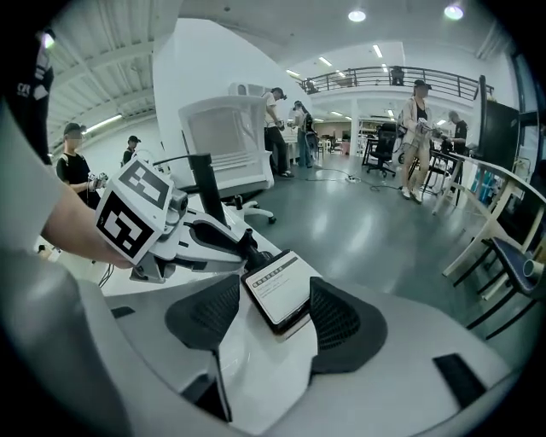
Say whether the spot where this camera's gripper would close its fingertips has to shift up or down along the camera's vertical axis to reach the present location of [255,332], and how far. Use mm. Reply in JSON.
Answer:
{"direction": "down", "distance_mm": 194}

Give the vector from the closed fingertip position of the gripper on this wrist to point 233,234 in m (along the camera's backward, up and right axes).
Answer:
(-0.122, 0.018, -0.066)

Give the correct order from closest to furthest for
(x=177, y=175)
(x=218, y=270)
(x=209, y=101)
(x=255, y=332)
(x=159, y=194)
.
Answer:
(x=159, y=194) < (x=218, y=270) < (x=255, y=332) < (x=209, y=101) < (x=177, y=175)

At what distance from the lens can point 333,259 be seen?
29.67 inches

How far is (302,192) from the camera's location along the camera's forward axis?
1.66 meters

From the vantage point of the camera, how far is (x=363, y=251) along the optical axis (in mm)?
768

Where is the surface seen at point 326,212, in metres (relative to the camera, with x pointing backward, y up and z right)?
(-1.215, 0.031, 0.517)

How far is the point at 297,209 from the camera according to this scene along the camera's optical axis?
1.30m

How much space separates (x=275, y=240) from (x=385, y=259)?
78.6cm

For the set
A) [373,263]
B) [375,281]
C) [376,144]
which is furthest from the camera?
[376,144]

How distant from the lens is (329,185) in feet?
5.91

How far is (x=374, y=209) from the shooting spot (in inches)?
45.97

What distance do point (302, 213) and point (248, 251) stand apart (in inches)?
42.95

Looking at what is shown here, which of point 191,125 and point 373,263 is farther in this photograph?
point 373,263

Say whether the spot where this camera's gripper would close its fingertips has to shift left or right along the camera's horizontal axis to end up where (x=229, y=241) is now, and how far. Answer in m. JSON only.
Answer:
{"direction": "left", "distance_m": 0.071}

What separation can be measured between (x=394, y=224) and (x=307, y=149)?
243.1 centimetres

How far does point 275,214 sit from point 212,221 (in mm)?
1060

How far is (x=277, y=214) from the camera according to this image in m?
1.26

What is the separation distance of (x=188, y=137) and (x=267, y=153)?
469 mm

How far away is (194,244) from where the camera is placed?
0.14m

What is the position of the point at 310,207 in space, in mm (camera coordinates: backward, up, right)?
(-1309, 77, 379)

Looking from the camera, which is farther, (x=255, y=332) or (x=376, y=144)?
(x=376, y=144)

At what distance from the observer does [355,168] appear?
8.622 ft

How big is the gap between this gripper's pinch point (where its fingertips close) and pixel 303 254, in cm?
77.0

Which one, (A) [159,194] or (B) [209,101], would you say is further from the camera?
(B) [209,101]

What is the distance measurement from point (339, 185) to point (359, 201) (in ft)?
1.71

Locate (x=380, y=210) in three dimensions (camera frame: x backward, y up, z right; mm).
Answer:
(-1140, 51, 1122)
